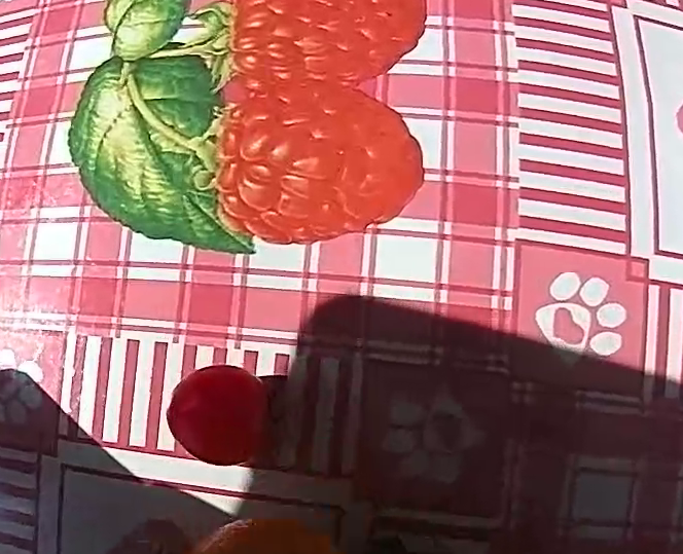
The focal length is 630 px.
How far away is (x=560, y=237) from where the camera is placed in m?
0.129

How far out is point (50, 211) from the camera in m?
0.143

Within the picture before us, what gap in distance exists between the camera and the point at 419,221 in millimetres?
132

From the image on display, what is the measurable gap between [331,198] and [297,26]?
1.82 inches

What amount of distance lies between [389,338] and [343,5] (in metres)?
0.082

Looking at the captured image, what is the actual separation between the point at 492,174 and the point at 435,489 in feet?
0.220

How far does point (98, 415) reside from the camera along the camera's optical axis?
131mm

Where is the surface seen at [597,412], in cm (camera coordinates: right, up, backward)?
(5.3, -2.6, -12.1)

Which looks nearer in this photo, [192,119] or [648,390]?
[648,390]

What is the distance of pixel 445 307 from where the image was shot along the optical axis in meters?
0.128

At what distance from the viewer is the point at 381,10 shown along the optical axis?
0.144m

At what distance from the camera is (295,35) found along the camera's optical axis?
14.5cm

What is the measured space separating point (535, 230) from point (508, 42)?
46 mm

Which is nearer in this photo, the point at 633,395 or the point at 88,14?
the point at 633,395

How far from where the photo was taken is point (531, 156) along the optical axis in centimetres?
13.3

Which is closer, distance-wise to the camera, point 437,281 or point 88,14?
point 437,281

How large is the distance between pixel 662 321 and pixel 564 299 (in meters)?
0.023

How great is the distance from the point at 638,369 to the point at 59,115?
0.487 ft

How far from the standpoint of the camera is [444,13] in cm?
14.2

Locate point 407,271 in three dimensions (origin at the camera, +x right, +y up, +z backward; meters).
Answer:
(0.014, 0.001, -0.131)

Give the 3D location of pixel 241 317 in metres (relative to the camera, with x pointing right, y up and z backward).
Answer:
(-0.021, -0.008, -0.132)
